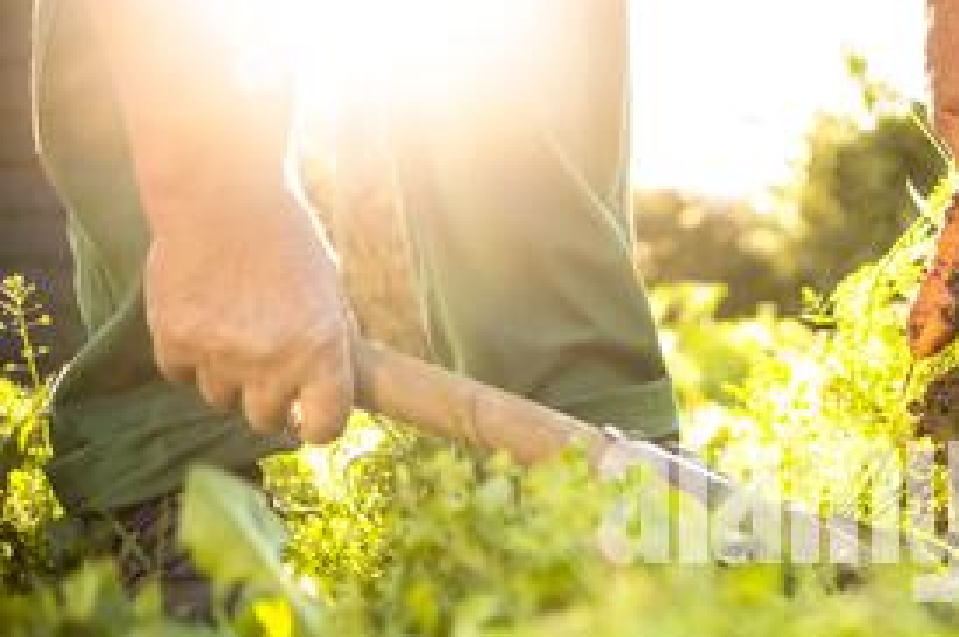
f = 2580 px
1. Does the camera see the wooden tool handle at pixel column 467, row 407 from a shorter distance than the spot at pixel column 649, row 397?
yes
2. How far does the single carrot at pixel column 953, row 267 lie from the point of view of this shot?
1.35 meters
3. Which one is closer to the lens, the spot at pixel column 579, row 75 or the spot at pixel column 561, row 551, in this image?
the spot at pixel column 561, row 551
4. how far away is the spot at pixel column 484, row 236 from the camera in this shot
1.48 meters
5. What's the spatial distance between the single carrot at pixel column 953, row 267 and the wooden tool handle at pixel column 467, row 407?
0.28 meters
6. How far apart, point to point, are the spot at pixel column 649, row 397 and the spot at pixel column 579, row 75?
0.19 meters
